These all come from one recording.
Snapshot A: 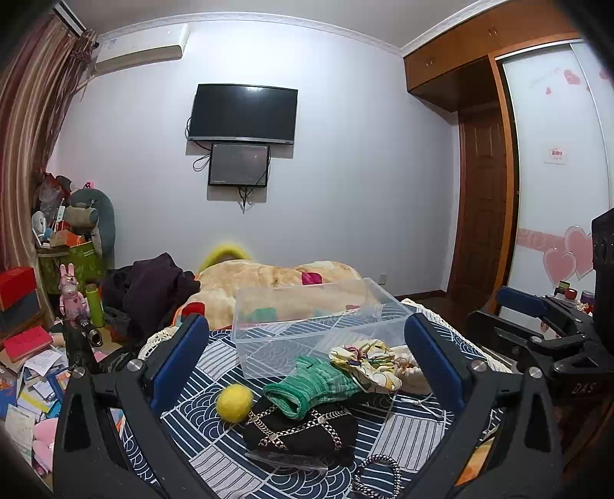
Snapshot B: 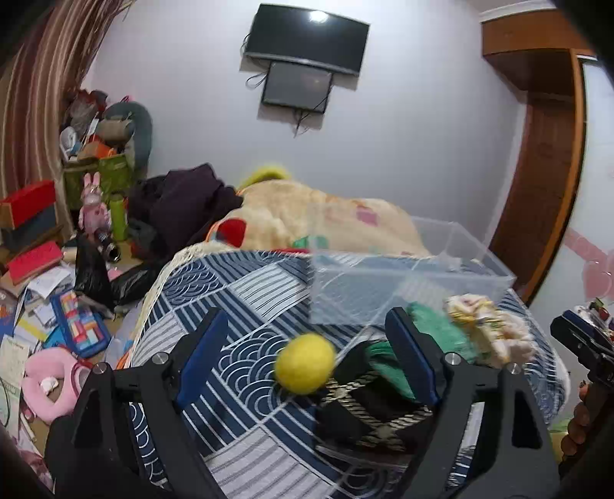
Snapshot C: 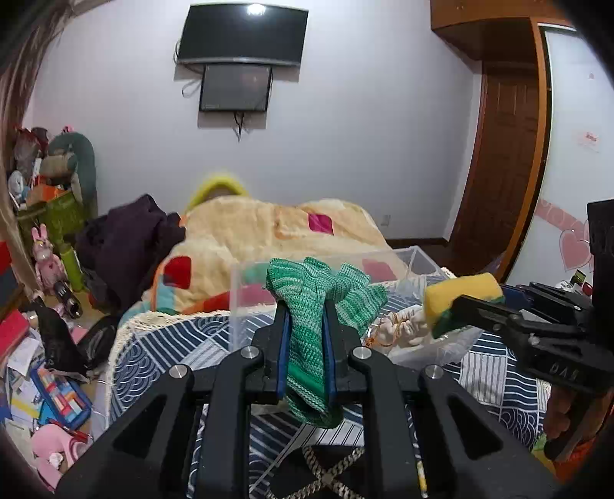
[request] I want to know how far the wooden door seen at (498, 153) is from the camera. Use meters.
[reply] 1.46
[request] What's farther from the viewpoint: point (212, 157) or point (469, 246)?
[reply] point (469, 246)
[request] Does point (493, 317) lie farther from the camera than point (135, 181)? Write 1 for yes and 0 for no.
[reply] 0
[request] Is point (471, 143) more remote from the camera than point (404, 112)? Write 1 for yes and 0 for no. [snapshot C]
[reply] 1
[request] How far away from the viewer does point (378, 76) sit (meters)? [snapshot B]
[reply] 1.24
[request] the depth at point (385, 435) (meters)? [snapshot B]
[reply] 0.09
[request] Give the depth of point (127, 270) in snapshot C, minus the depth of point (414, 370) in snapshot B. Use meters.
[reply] 0.39
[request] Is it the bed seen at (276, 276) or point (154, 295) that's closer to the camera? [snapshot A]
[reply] point (154, 295)
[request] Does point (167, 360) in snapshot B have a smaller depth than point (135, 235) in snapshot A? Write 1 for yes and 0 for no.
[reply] 1
